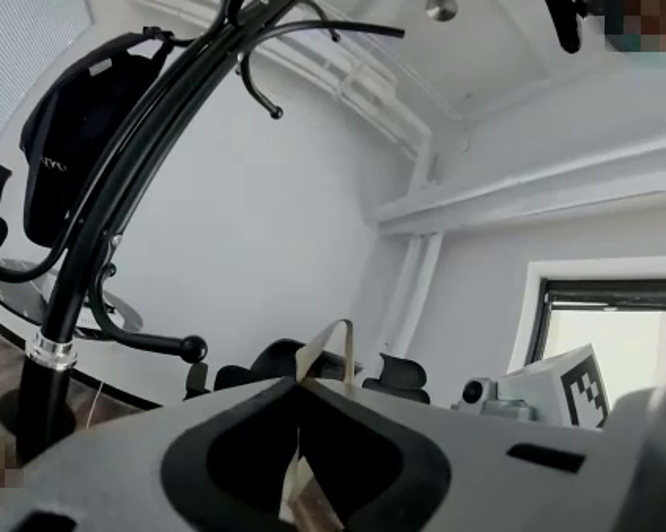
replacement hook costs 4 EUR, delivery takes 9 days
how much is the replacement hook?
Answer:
The replacement hook costs 4 EUR.
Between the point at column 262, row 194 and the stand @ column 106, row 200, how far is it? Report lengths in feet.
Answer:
5.1 feet
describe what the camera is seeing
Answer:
A tilted wide-angle view of a white-walled room with a black coat stand holding a bag on the left, a gripper holding a tan strap at the bottom, black chairs behind it and a window on the right.
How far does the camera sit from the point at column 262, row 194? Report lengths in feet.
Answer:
5.2 feet
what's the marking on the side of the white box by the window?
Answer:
black and white blocky squares, like a fiducial tag
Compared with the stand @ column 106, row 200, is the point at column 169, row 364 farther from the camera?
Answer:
yes
